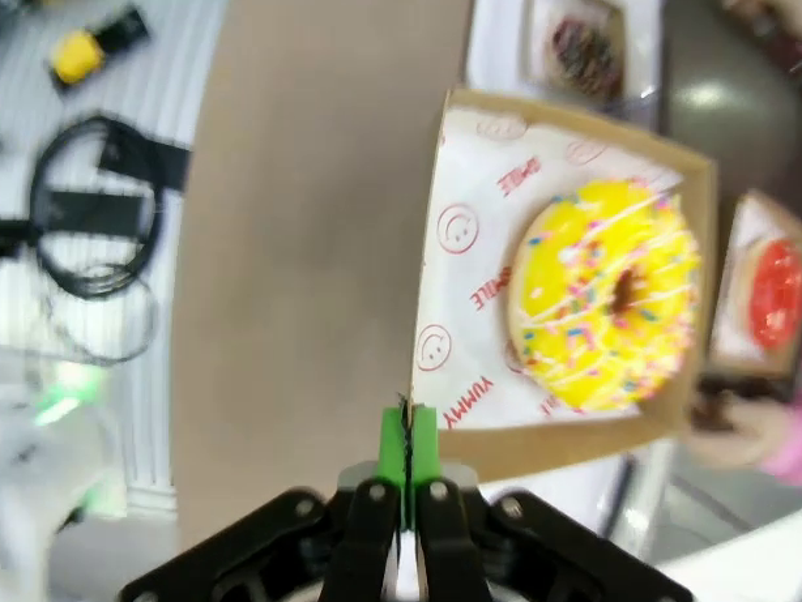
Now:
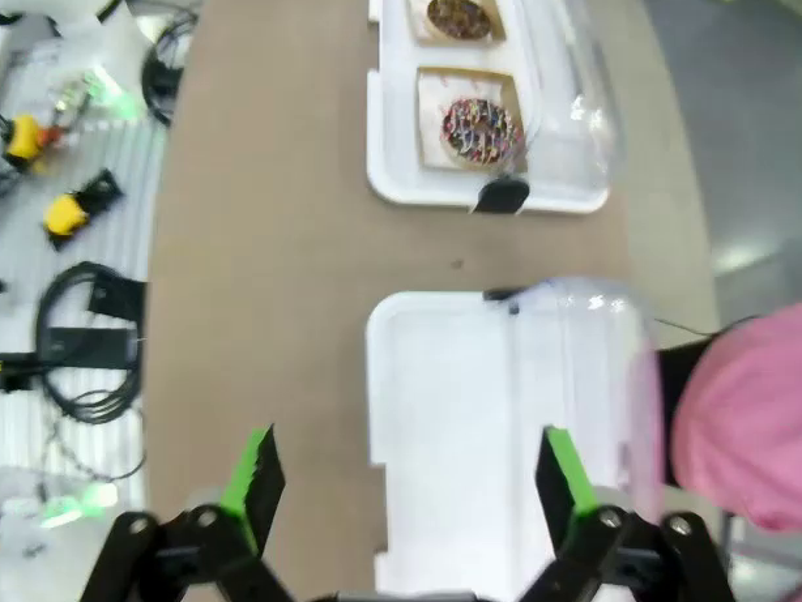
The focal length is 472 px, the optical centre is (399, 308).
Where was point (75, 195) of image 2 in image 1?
[93, 31]
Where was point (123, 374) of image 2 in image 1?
[133, 248]
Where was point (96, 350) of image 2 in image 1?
[103, 216]
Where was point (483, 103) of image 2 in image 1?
[594, 32]
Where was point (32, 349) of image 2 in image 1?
[24, 212]
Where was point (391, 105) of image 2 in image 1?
[500, 1]
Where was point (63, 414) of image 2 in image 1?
[59, 290]
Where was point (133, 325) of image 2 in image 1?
[150, 190]
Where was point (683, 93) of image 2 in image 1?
hidden
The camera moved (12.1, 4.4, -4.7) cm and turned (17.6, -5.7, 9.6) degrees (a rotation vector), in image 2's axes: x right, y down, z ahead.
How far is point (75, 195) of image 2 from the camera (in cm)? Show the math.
Match in image 1: (93, 31)
Lens distortion: too large to triangulate
Depth by eye ≈ 60.9 cm
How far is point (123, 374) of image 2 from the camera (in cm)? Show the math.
Match in image 1: (133, 248)
Lens distortion: too large to triangulate
Depth by eye ≈ 59.8 cm
